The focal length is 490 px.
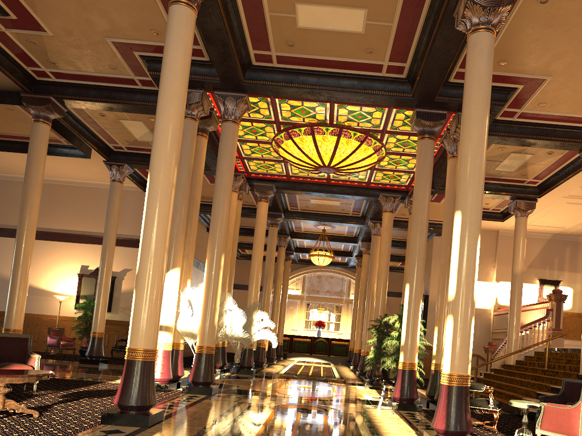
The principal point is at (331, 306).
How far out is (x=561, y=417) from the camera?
615 centimetres

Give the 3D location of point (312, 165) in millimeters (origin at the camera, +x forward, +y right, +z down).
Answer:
(12593, -499, -3583)

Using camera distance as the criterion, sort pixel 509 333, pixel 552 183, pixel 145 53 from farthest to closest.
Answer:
pixel 509 333
pixel 552 183
pixel 145 53

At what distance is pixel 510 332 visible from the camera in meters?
14.8

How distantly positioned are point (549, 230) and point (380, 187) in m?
8.34

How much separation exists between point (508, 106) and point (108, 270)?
11.3 meters

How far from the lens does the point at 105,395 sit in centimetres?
819

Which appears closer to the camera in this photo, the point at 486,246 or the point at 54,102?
the point at 54,102

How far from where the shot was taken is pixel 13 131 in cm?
1349

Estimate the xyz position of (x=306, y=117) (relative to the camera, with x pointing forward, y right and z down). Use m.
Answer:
(11.15, -0.60, -4.26)

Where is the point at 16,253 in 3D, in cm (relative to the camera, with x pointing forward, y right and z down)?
(1032, -655, -110)

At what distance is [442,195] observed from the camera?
52.7 ft

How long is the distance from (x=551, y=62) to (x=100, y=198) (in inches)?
612

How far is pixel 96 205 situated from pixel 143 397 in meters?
14.4

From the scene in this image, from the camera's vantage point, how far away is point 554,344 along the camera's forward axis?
14.6 m

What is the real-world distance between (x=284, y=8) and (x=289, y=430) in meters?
6.28

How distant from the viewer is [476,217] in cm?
621

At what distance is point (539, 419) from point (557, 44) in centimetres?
591

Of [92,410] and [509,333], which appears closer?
[92,410]

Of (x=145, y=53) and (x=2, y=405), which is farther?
(x=145, y=53)

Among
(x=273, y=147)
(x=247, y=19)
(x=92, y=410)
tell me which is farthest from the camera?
(x=273, y=147)

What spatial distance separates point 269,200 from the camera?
1550 centimetres

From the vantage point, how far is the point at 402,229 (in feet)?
65.3
